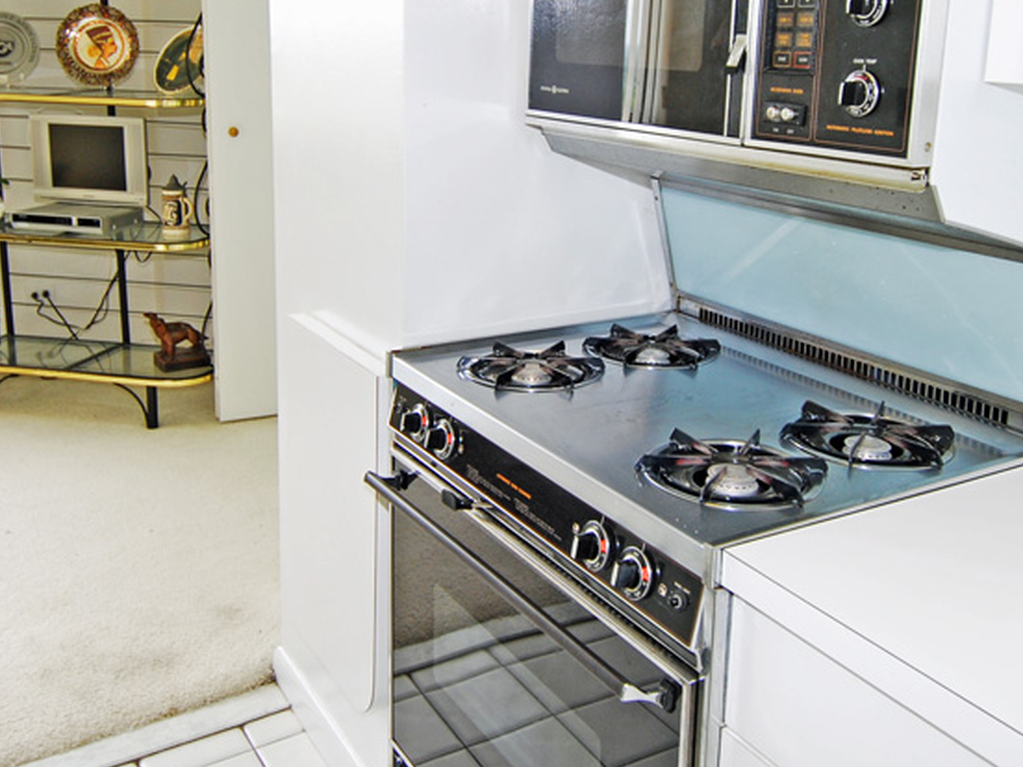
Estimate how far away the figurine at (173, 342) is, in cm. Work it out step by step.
Edges: (143, 313), (210, 365)
Actual size ≈ 32.4 cm
Apparent size = sqrt((210 - 143)^2 + (365 - 313)^2) = 85 px
Focal length ≈ 1040 px
Distance from the camera = focal length * actual size / apparent size = 1040 * 32.4 / 85 = 396.4 cm
